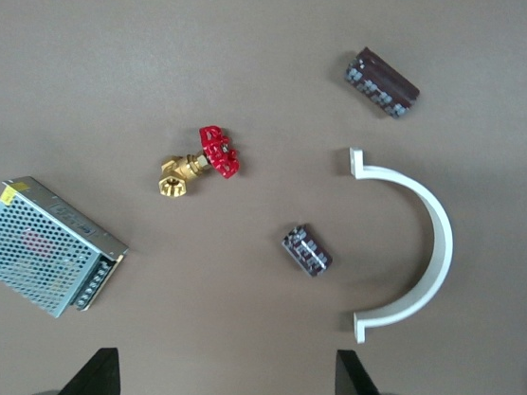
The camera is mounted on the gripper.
- Roughly how far is the white curved clip at 410,302 from the smaller capacitor at 314,259 in the actual scene?
A: 2 centimeters B: 11 centimeters C: 6 centimeters D: 4 centimeters
- B
- how wide is the smaller capacitor at 314,259, more than 6.3 centimeters?
A: Yes B: No
- B
- How long is the smaller capacitor at 314,259, as best you can tell?
A: 9 centimeters B: 5 centimeters C: 15 centimeters D: 26 centimeters
- B
